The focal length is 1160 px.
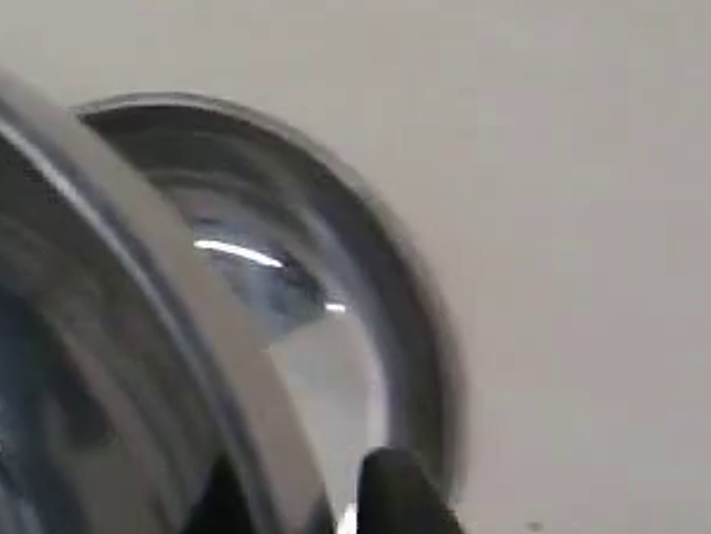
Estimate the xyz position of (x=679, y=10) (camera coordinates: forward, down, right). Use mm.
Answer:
(297, -65, 82)

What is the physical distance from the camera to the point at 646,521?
0.277 metres

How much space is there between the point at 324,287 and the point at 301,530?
204 millimetres

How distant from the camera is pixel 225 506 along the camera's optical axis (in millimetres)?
104

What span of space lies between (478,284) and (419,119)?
0.048 m

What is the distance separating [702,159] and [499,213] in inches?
2.01

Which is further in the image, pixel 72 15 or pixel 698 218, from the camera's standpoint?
pixel 72 15

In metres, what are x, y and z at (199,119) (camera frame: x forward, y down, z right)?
(0.324, -0.042, -0.044)

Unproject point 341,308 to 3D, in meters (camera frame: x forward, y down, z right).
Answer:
(0.300, 0.011, -0.004)

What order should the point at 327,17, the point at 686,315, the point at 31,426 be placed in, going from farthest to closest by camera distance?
1. the point at 327,17
2. the point at 686,315
3. the point at 31,426

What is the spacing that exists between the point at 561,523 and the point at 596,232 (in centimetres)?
7.1

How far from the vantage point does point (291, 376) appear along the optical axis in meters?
0.296

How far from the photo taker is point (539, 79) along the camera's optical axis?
30.3 centimetres

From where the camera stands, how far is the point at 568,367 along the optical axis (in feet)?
0.944

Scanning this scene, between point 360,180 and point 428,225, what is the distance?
0.023m

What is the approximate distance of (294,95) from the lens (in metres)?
0.320

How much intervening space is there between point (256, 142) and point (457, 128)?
0.056 m

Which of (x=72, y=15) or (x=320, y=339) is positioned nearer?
(x=320, y=339)

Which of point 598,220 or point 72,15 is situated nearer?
point 598,220

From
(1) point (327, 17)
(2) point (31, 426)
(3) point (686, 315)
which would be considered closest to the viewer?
(2) point (31, 426)

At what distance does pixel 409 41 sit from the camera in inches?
12.36

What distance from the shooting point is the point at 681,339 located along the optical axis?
0.925 ft

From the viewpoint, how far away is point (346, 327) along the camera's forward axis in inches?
11.77
